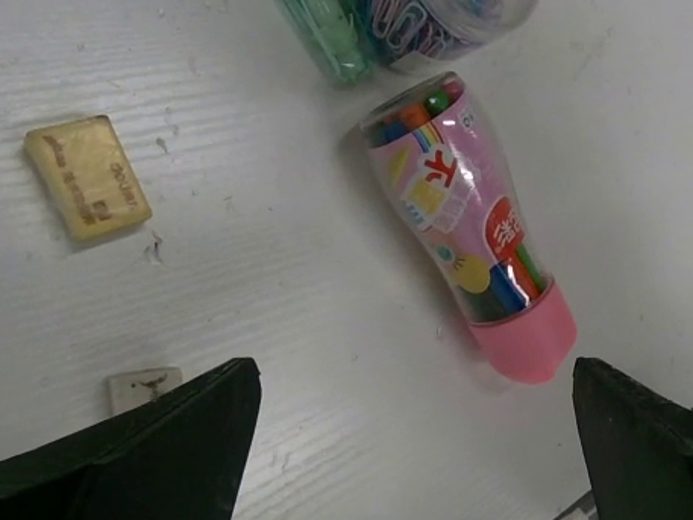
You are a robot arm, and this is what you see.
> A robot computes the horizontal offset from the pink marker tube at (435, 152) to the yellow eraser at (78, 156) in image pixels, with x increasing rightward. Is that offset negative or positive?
negative
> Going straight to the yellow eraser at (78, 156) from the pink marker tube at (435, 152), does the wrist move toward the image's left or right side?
left
